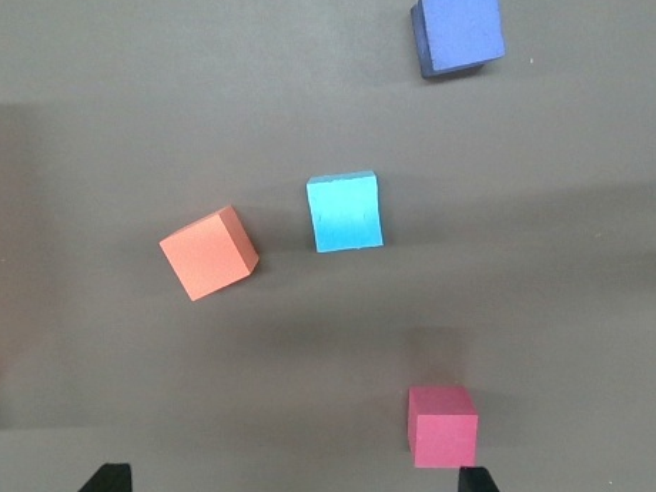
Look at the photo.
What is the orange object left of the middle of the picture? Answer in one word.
Block

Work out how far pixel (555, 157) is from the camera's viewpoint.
About 52.2 centimetres

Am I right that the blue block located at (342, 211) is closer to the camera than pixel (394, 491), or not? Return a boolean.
True

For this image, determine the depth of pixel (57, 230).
About 54.4 centimetres

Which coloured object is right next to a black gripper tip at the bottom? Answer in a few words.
The pink one

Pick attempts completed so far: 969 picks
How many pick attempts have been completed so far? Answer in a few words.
969 picks

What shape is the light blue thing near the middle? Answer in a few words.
Roughly a cube

